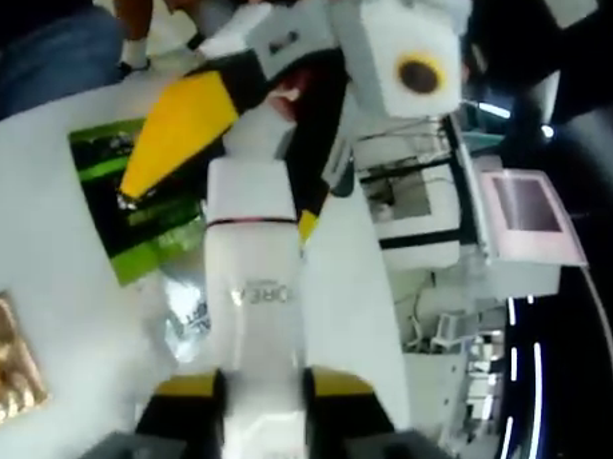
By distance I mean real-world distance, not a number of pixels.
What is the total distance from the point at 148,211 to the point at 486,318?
5.297m

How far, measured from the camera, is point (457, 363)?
2.176 metres

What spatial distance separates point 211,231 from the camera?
11.2cm

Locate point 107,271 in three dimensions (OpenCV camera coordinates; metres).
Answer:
(-0.108, 0.022, 0.123)

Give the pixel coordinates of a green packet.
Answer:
(136,198)

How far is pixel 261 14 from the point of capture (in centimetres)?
8.7

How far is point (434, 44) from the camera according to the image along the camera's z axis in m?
0.102

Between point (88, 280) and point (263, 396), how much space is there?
109mm

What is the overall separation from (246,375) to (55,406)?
0.113 meters

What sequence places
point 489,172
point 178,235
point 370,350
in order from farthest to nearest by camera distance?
point 489,172 → point 370,350 → point 178,235

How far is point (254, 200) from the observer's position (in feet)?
0.392

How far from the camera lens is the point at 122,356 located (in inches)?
4.70

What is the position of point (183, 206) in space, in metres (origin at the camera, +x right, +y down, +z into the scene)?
(-0.079, -0.016, 0.169)

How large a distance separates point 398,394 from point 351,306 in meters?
0.336

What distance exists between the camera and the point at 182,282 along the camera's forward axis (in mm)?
159

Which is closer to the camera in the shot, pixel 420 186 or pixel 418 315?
pixel 420 186

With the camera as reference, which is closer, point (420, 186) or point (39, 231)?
point (39, 231)

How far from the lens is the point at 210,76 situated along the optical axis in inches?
3.27
